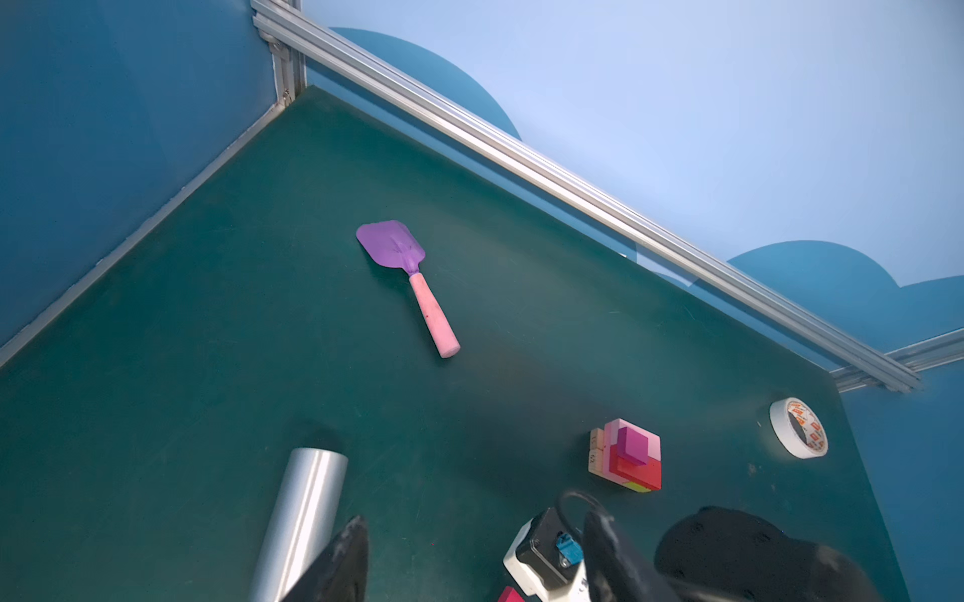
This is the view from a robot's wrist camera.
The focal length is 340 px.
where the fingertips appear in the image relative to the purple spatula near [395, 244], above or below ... Below
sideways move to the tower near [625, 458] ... Right: 16.6cm
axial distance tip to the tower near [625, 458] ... 20.6cm
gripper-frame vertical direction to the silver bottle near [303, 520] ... Down
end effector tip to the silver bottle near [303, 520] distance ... 21.9cm
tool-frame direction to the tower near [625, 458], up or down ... Down
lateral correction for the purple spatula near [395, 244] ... Left
